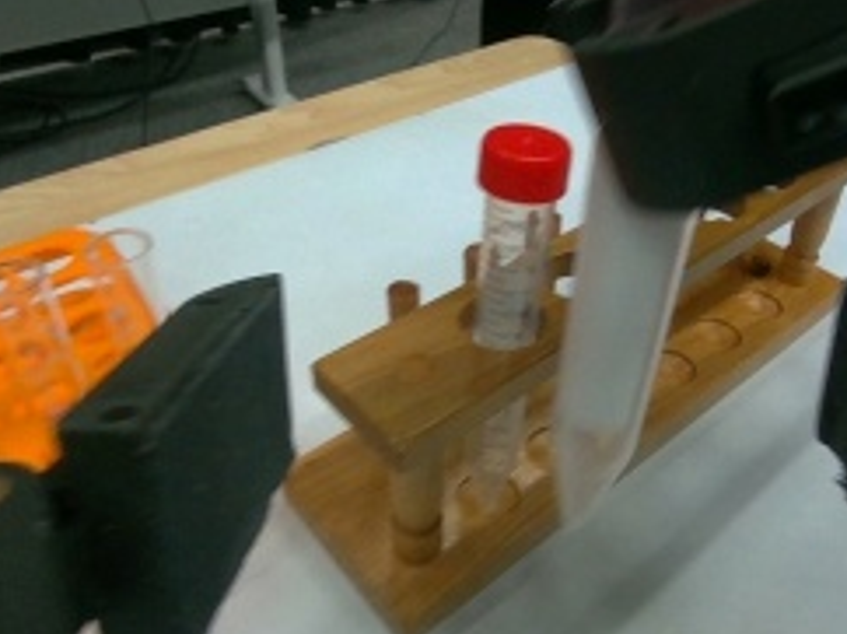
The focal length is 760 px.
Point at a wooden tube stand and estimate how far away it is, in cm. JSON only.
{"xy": [411, 380], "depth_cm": 17.6}
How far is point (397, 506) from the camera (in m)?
0.204
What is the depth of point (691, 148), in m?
0.088
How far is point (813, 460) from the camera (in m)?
0.272
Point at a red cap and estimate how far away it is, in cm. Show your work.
Pixel: (526, 148)
Edges: (481, 162), (568, 162)
Size in pixels = 568 − 481 = 87 px
True size ≈ 1.9 cm
Distance = focal length × true size ÷ size in pixels = 760 × 1.9 ÷ 87 = 16.6 cm
